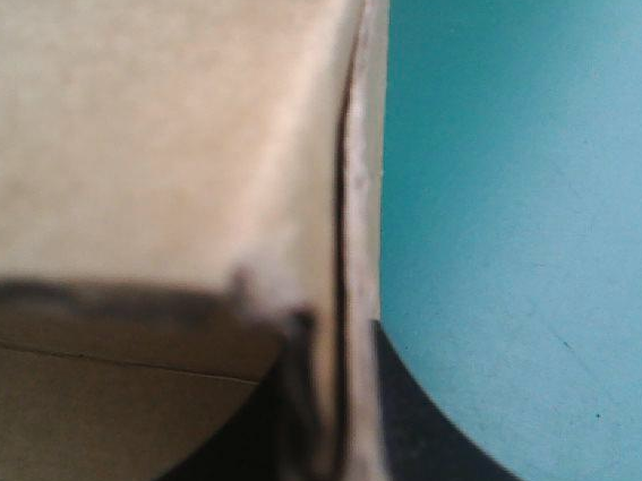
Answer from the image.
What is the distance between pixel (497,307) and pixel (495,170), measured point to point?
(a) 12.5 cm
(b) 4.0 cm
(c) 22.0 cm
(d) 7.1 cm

d

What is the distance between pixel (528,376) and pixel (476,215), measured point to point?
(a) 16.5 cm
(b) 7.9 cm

b

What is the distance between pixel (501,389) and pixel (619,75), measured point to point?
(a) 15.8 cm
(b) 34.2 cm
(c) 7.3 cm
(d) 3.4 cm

a

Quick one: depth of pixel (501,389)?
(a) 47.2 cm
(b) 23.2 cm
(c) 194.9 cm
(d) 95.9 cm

b

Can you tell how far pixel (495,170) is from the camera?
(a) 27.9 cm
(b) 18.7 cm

a

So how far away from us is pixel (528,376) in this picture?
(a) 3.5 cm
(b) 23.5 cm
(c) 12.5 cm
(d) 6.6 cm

b

